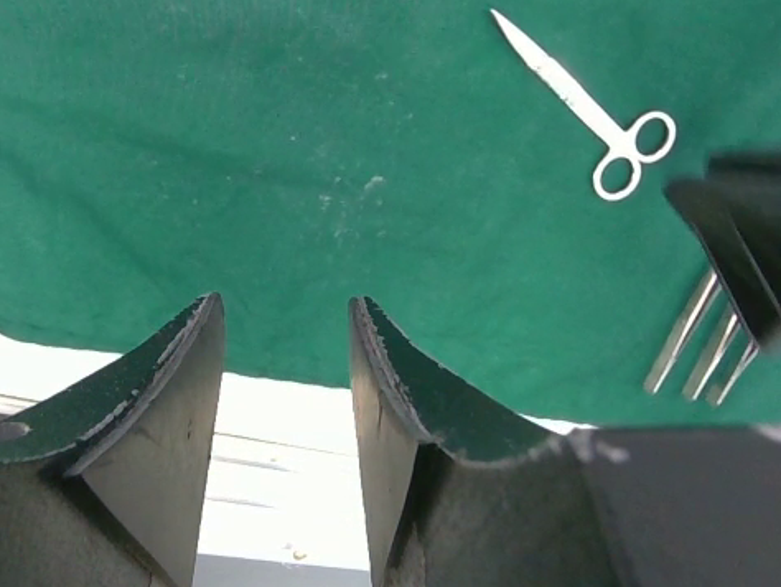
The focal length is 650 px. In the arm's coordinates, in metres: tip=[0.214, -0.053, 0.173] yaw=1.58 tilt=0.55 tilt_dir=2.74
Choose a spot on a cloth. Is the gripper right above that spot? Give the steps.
Cloth: at (154, 68)
Where the gripper would land: (220, 140)
Gap right in the image ~ -0.027 m
Gap up in the image ~ 0.032 m
Image right, in the arm's axes = (cos(yaw), sin(yaw)) = (cos(1.58), sin(1.58)) = (-0.009, 1.000)
Image up, in the arm's axes = (-sin(yaw), cos(yaw)) = (-1.000, -0.009)
Move = gap right * image right + gap up * image up = -0.027 * (-0.009, 1.000) + 0.032 * (-1.000, -0.009) = (-0.032, -0.027) m
New position = tip + move = (0.214, -0.053) + (-0.032, -0.027) = (0.182, -0.080) m
Length of the move = sqrt((-0.032)**2 + (-0.027)**2) = 0.042 m
Lined up (within 0.02 m)? 0.042 >= 0.02, so no
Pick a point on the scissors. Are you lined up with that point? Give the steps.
Scissors: at (621, 149)
Where the gripper would land: (220, 140)
Gap right in the image ~ 0.210 m
Gap up in the image ~ -0.016 m
Image right, in the arm's axes = (cos(yaw), sin(yaw)) = (cos(1.58), sin(1.58)) = (-0.009, 1.000)
Image up, in the arm's axes = (-sin(yaw), cos(yaw)) = (-1.000, -0.009)
Move = gap right * image right + gap up * image up = 0.210 * (-0.009, 1.000) + (-0.016) * (-1.000, -0.009) = (0.014, 0.210) m
New position = tip + move = (0.214, -0.053) + (0.014, 0.210) = (0.228, 0.157) m
Length of the move = sqrt(0.014**2 + 0.210**2) = 0.210 m
Lined up (within 0.02 m)? 0.210 >= 0.02, so no
